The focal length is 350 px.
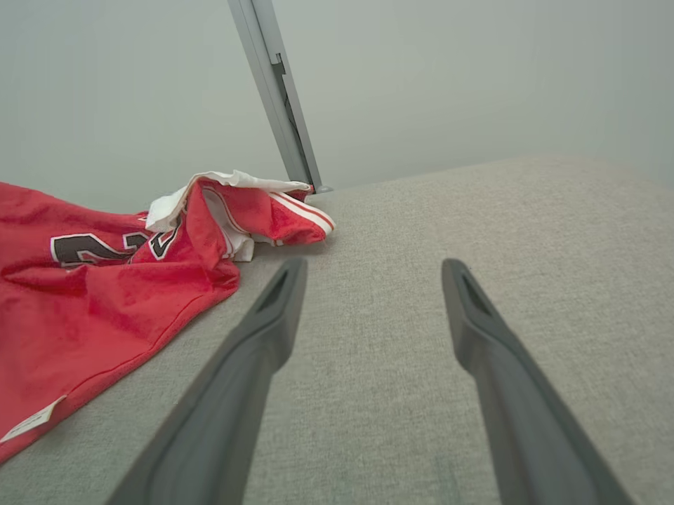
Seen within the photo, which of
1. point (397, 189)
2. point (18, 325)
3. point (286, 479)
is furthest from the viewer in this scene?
point (397, 189)

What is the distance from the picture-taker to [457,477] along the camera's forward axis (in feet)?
0.499

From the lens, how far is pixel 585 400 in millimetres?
160

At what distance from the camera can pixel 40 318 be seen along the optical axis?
293 millimetres

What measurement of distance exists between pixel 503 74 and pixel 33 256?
2.277 ft

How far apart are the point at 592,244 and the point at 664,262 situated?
48 mm

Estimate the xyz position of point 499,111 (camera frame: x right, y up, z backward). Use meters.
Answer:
(0.306, 0.268, -0.613)

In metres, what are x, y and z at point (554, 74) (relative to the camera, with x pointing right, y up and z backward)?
(0.389, 0.321, -0.565)

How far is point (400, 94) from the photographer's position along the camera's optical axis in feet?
2.023

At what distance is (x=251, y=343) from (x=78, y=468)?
204mm

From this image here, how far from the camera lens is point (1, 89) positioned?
0.665 m

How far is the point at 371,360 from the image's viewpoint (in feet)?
0.692

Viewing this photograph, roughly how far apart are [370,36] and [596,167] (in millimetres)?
419

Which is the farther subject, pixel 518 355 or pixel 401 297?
pixel 401 297

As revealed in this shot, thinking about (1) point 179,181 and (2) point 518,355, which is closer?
(2) point 518,355

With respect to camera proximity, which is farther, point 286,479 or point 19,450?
point 19,450

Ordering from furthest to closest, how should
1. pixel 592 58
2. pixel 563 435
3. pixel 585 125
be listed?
pixel 585 125 → pixel 592 58 → pixel 563 435

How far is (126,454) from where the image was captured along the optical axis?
20.2 cm

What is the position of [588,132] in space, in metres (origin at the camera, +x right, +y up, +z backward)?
(0.493, 0.238, -0.613)

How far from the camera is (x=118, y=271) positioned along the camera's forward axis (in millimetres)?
294

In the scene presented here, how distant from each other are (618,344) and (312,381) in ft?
0.592

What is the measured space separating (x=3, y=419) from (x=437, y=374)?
0.920 feet

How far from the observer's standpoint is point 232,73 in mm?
621
